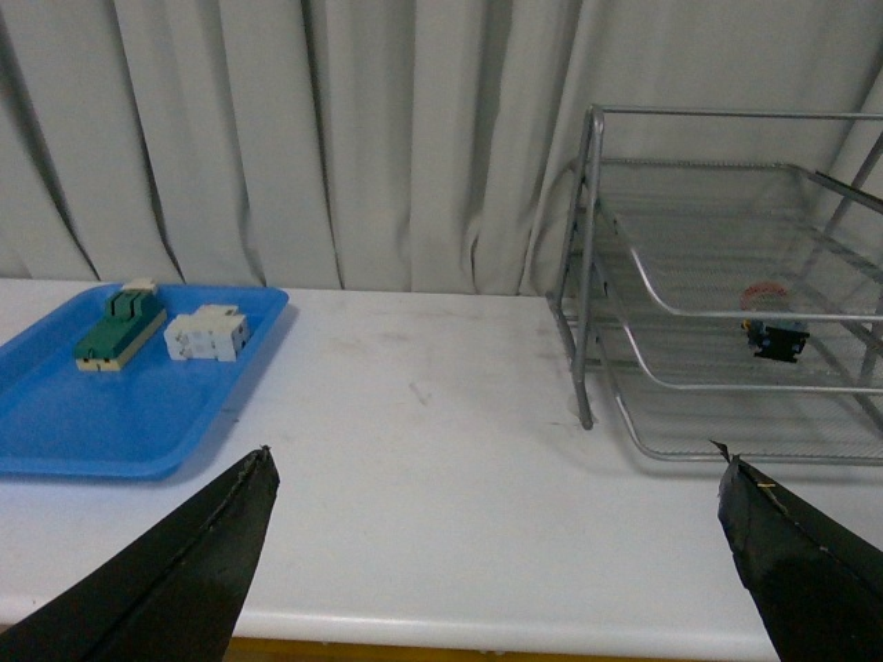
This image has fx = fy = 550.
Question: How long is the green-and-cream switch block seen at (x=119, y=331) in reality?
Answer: Roughly 125 mm at its longest.

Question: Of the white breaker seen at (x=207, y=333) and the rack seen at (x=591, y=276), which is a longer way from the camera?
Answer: The white breaker is deeper.

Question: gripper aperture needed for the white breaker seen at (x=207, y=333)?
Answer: Looks like 90 mm.

